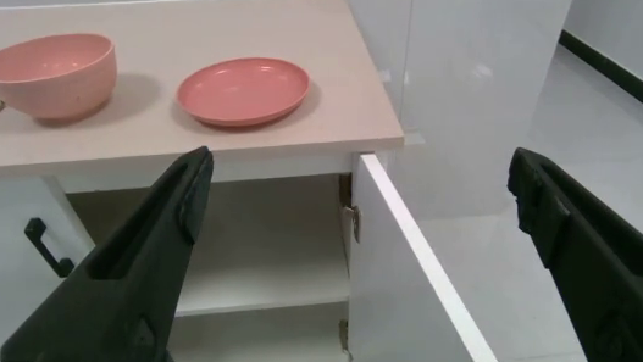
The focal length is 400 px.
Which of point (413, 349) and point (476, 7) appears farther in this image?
point (476, 7)

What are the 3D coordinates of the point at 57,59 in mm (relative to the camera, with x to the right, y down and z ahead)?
(-354, -164, 539)

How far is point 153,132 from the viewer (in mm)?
474

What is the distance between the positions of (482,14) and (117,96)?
86.2 centimetres

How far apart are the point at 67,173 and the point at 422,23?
33.50 inches

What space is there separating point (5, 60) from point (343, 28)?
19.64 inches

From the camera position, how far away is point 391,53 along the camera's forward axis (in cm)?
102.6

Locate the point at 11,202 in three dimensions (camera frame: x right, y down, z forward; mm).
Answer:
(-366, 26, 480)

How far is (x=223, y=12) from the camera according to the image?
0.81 m

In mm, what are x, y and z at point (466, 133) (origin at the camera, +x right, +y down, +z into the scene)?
(456, -148, 1228)

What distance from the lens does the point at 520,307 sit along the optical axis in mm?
1079

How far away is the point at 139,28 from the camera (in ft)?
2.46

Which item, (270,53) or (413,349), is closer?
(413,349)

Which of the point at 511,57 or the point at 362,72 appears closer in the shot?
the point at 362,72

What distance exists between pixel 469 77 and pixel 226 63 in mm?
772

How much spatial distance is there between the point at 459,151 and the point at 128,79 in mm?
1006

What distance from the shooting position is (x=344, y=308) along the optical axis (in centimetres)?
91.2

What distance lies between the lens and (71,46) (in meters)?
0.54

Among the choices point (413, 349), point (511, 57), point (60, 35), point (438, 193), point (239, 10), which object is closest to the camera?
point (413, 349)

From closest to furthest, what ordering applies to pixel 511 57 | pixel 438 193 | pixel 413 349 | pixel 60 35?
pixel 413 349 → pixel 60 35 → pixel 511 57 → pixel 438 193

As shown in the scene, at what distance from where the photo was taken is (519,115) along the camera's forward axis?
47.12 inches

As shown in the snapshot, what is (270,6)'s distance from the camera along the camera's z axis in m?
0.83

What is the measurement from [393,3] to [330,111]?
1.927ft
